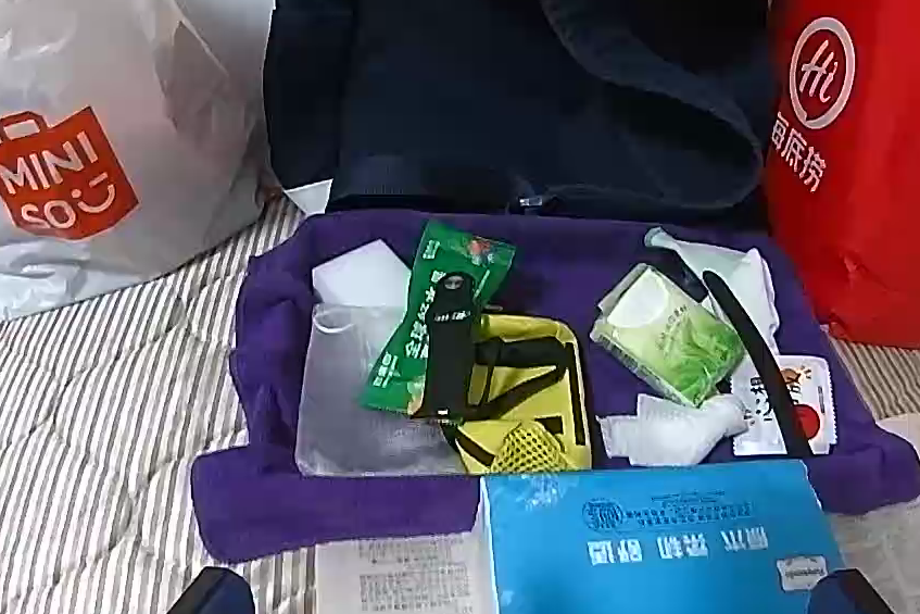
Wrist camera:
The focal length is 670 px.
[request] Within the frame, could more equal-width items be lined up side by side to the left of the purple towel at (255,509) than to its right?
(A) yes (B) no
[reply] B
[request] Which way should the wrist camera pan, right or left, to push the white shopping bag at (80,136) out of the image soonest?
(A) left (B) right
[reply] B
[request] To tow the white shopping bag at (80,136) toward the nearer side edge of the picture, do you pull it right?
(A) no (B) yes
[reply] A
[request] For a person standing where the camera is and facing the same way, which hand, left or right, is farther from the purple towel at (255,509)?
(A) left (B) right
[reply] B
